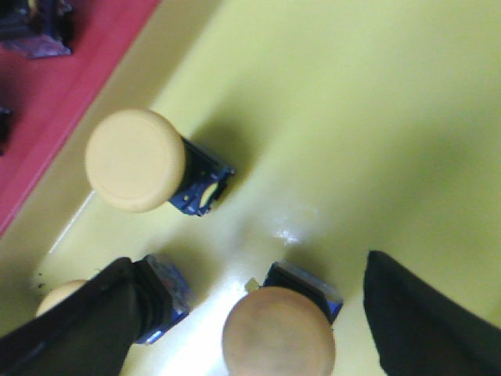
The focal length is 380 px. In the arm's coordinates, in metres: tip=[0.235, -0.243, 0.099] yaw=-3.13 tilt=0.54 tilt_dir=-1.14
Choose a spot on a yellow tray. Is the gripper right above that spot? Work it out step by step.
Yellow tray: pixel (352, 111)
Going straight down, the gripper lands at: (288, 267)
Error right in the image ≈ 0.032 m
Error up in the image ≈ 0.077 m
Image right, in the arm's axes = (cos(yaw), sin(yaw)) = (cos(-3.13), sin(-3.13)) = (-1.000, -0.012)
Image up, in the arm's axes = (-sin(yaw), cos(yaw)) = (0.012, -1.000)
Move = error right × image right + error up × image up = 0.032 × (-1.000, -0.012) + 0.077 × (0.012, -1.000) = (-0.031, -0.077) m
Goal = tip + move = (0.235, -0.243) + (-0.031, -0.077) = (0.204, -0.320) m
Length of the move = √((-0.031)² + (-0.077)²) = 0.083 m
Lined up (within 0.02 m)? 0.083 ≥ 0.02, so no
